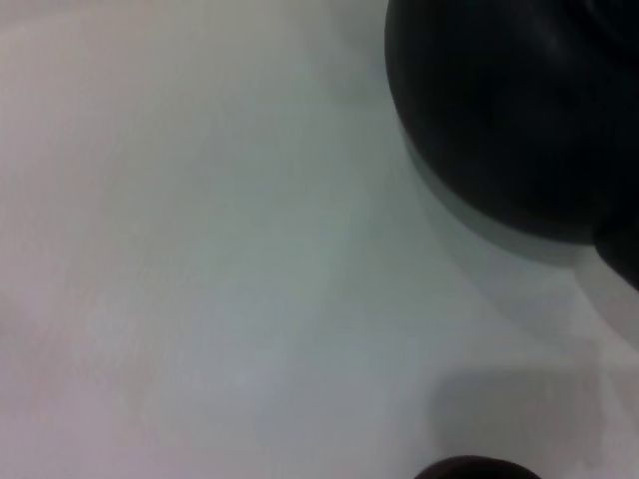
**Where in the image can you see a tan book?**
tan book not visible

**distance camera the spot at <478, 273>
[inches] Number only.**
8.3

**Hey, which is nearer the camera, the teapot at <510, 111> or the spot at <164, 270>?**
teapot at <510, 111>

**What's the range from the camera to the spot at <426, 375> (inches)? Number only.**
7.9

